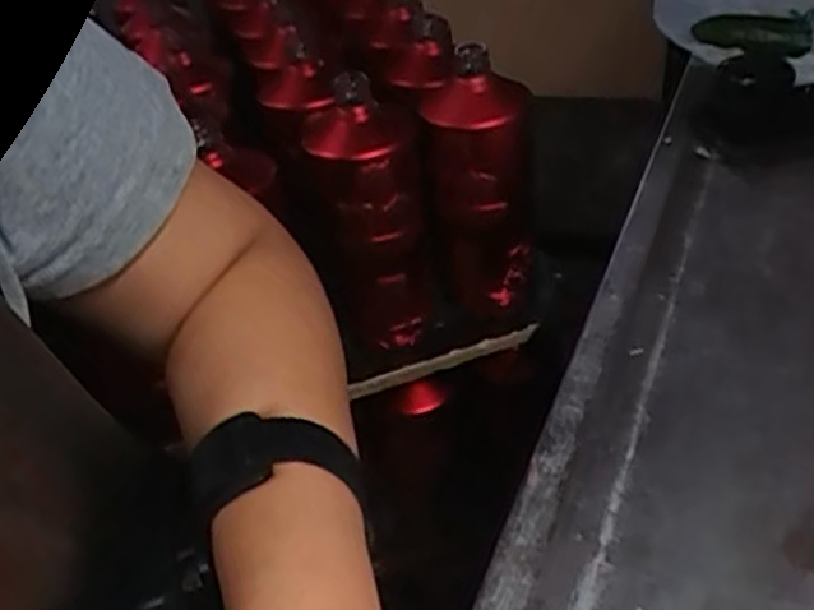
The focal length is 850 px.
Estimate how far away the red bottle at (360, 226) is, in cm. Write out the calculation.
Edges: (348, 71), (383, 349)
True size: about 21.8 cm
Apparent size = sqrt((383 - 348)^2 + (349 - 71)^2) = 280 px
Distance from the camera = focal length * true size / apparent size = 850 * 21.8 / 280 = 66.2 cm
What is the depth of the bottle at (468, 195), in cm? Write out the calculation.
Edges: (476, 43), (476, 311)
True size: about 21.5 cm
Apparent size = 311 - 43 = 268 px
Distance from the camera = focal length * true size / apparent size = 850 * 21.5 / 268 = 68.2 cm
